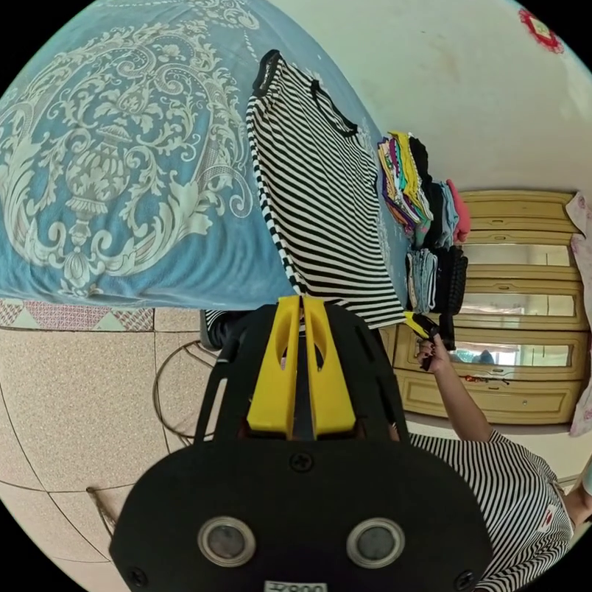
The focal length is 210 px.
If I'm looking through this camera, how far away is the point at (149, 443), in centimeters? Format: JSON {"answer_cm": 60.9}
If I'm looking through this camera, how far away is the point at (326, 375), in centimeters? Format: JSON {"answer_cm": 7.5}
If I'm looking through this camera, how far away is the point at (359, 150), in centimeters? Format: JSON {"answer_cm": 68.0}
If I'm looking through this camera, how far away is the point at (226, 271), in centimeters? Format: JSON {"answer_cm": 27.0}
If I'm looking through this camera, how far away is the point at (330, 425), in centimeters? Format: JSON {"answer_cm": 5.9}
If I'm looking through this camera, how far away is the point at (411, 376), in centimeters? Format: JSON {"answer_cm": 160.5}
Where along the depth axis is the point at (255, 230), counting from the camera, in centimeters? Format: JSON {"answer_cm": 30.9}
Checking: how far is the point at (226, 271) from the point at (330, 425), in centimeters? Format: JSON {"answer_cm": 24.7}
